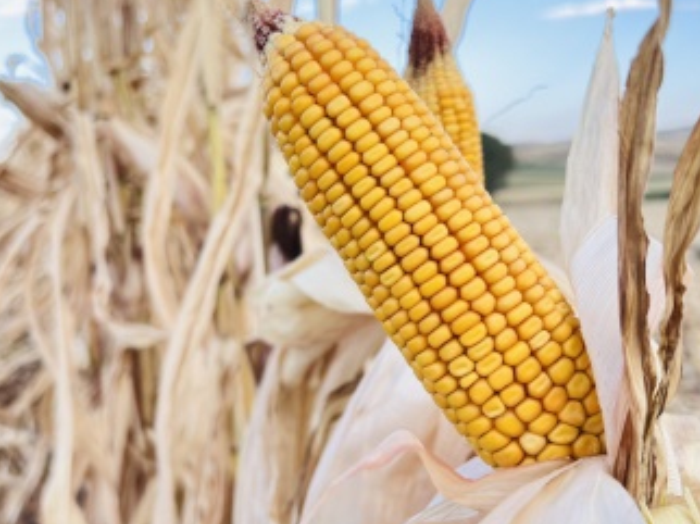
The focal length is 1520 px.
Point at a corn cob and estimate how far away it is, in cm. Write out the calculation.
Position in the image: (427, 244)
Opposite edges: (257, 1), (570, 453)
Apparent size = √((570 - 257)² + (453 - 1)²) = 550 px
Actual size ≈ 19.6 cm
Distance = focal length × actual size / apparent size = 1520 × 19.6 / 550 = 54.2 cm
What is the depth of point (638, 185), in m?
0.51
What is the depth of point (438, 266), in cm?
54.0
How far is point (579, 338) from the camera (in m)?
0.55
